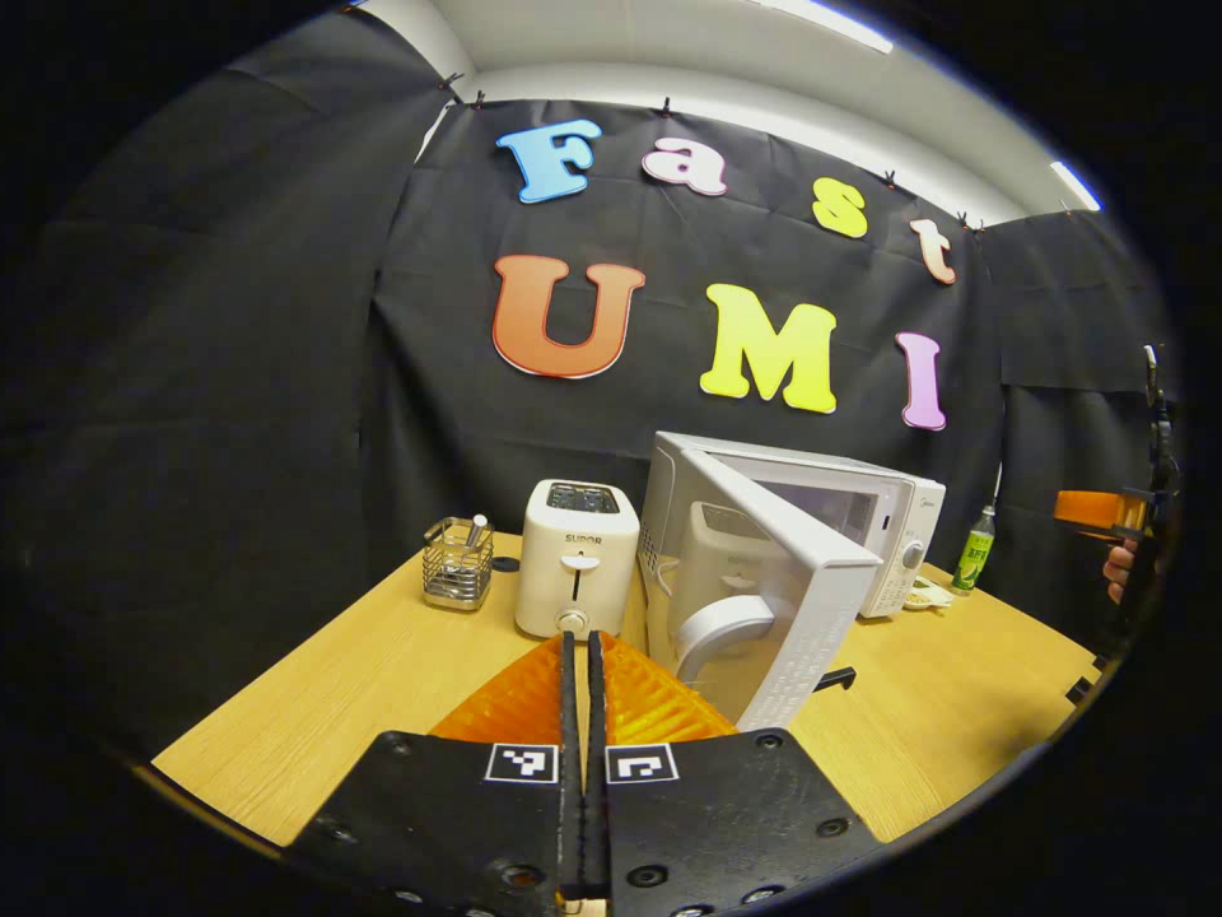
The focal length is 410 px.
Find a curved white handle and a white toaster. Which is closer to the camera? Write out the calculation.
Curved white handle: at (745, 625), depth ≈ 12.9 cm
White toaster: at (581, 524), depth ≈ 37.9 cm
Comparison: 12.9 < 37.9
Closer: curved white handle
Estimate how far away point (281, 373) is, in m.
0.513
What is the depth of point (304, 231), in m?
0.453
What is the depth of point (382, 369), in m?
0.722
